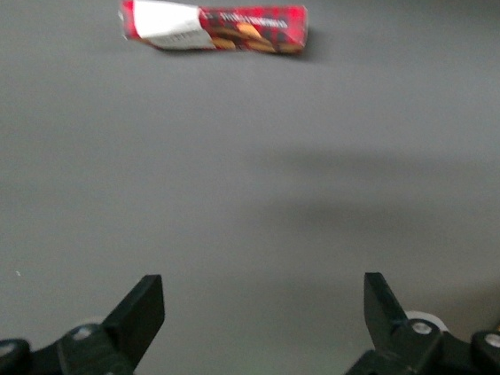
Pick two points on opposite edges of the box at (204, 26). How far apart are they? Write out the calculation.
Real size ≈ 21.4 cm
Edge pixels: (122, 23), (307, 30)
Size in the image = sqrt((307 - 122)^2 + (30 - 23)^2) = 185 px
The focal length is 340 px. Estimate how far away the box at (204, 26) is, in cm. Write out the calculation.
Depth = focal length * real size / size in the image = 340 * 21.4 / 185 = 39.3 cm
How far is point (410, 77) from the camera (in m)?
0.506
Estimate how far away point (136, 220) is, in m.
0.560
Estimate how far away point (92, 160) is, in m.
0.536
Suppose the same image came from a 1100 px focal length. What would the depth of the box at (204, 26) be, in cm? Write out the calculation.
Depth = focal length * real size / size in the image = 1100 * 21.4 / 185 = 127.2 cm
